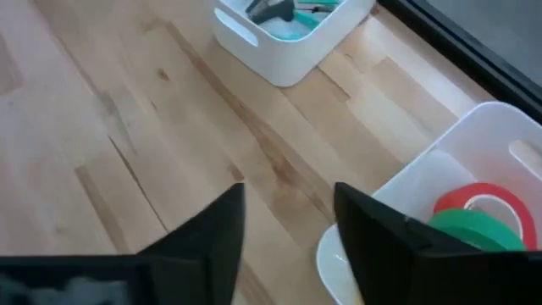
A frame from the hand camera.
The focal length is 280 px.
From the camera's view, which side of the green roll seen at (479, 228), left or right, is nearer to the gripper?
[A] left
[B] right
-> [A]
If the gripper swept sideways toward the green roll seen at (479, 228), which of its sides, left or right, would the gripper reach last, as seen from the camera?
[A] left
[B] right
-> [B]
